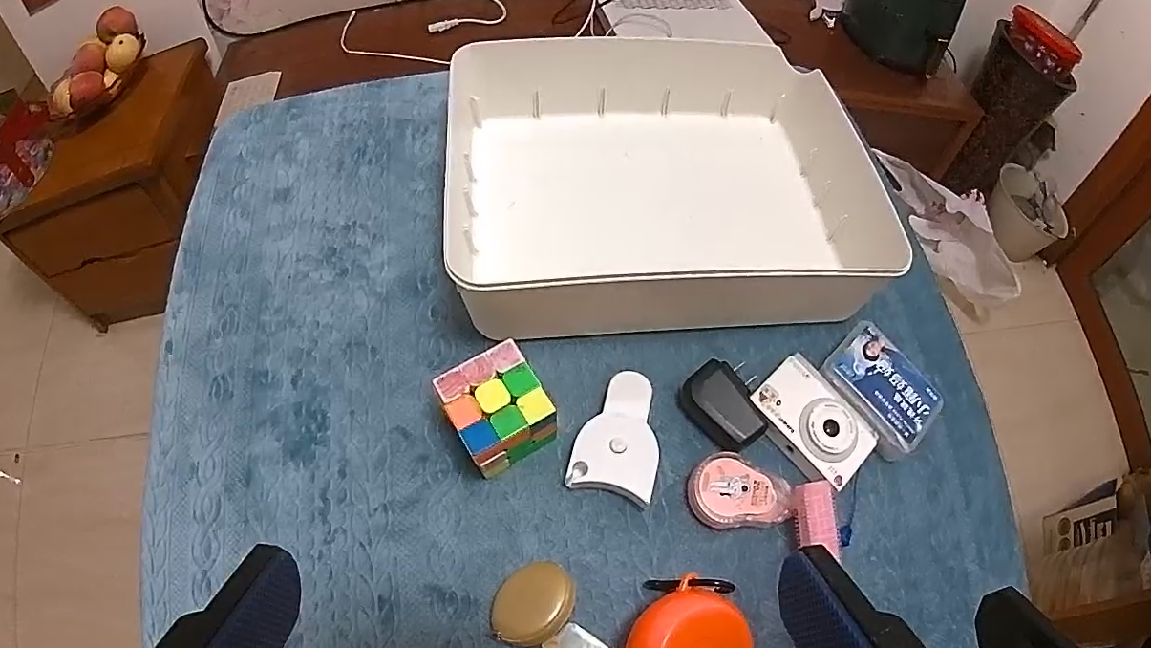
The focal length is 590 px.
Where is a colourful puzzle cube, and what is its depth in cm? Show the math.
Location: (497, 403)
Opposite edges: (458, 431), (540, 382)
Size in the image = sqrt((540 - 458)**2 + (431 - 382)**2) = 96 px
True size ~ 5.4 cm
Depth = focal length * true size / size in the image = 590 * 5.4 / 96 = 33.2 cm
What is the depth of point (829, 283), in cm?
34.2
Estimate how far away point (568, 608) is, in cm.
30.5
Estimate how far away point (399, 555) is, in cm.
34.9
